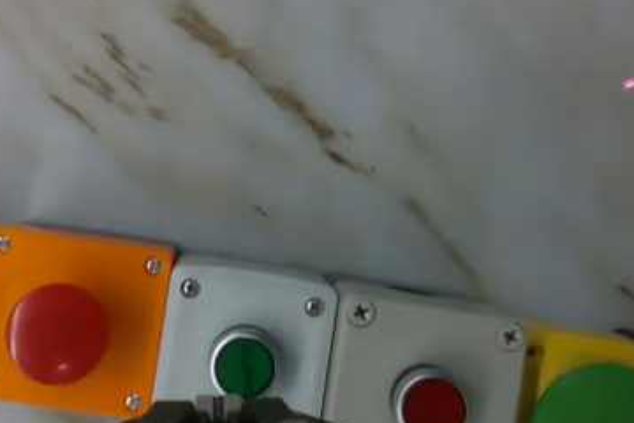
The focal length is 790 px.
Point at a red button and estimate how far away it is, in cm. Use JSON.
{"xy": [57, 323], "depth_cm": 30.9}
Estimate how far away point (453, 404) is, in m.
0.30
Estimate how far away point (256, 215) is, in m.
0.40
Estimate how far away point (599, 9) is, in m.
0.40
